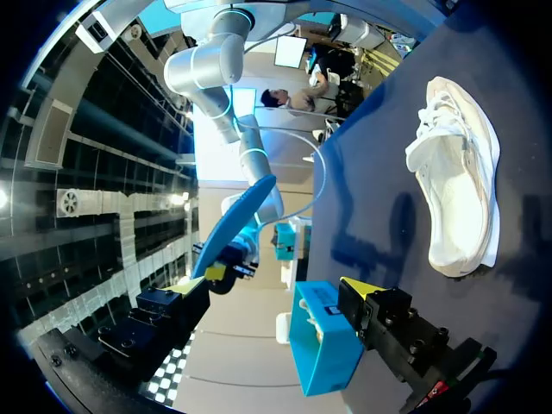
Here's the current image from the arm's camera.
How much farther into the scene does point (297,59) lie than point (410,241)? ~1.59 meters
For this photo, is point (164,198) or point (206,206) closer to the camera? point (206,206)
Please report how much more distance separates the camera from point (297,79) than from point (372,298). ~1.99 meters
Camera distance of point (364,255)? ~0.46 meters
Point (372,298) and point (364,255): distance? ~0.46 meters
